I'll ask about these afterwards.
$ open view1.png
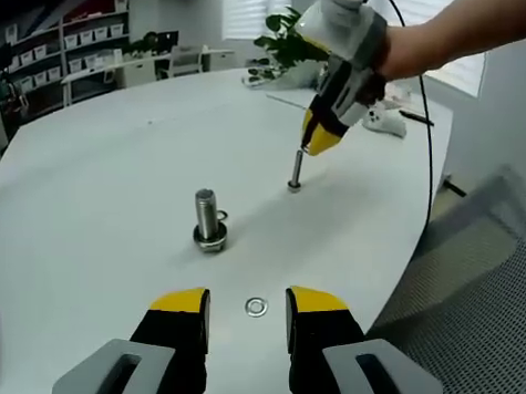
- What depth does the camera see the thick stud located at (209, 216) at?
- around 21.9 centimetres
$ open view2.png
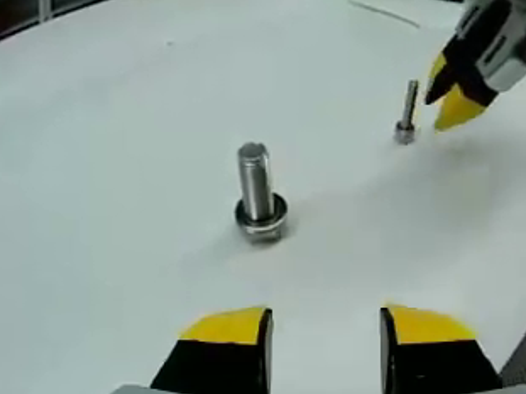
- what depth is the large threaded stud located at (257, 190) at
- around 22.5 centimetres
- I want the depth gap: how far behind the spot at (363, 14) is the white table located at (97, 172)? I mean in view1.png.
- around 19.3 centimetres
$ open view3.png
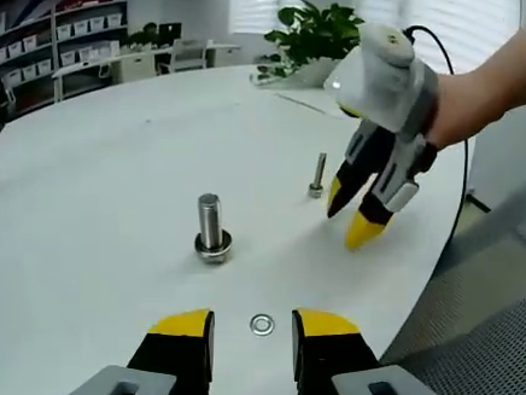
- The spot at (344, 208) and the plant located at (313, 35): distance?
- around 79.7 centimetres
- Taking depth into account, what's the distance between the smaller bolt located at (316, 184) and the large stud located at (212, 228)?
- around 16.9 centimetres
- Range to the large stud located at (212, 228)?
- around 22.2 centimetres
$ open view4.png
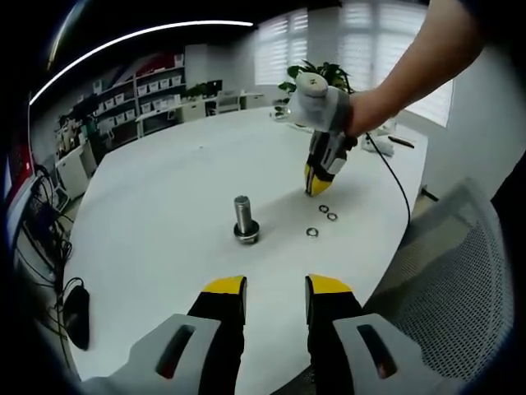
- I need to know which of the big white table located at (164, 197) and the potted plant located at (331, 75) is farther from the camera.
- the potted plant
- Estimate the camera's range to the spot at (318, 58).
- around 227.8 centimetres
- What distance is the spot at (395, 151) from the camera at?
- around 59.7 centimetres
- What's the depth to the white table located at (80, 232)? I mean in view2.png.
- around 26.8 centimetres
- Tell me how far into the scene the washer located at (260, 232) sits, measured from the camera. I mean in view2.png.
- around 24.1 centimetres
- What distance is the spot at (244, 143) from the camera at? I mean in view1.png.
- around 44.8 centimetres
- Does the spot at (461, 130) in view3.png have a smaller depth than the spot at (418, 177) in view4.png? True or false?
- true
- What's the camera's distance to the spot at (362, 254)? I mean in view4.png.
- around 22.3 centimetres
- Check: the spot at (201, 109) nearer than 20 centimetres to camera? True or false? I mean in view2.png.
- false
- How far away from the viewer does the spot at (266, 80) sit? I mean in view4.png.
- around 348.8 centimetres
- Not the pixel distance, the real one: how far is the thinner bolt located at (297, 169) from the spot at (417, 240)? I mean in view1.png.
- around 20.3 centimetres
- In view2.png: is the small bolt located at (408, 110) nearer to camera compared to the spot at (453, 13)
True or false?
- true
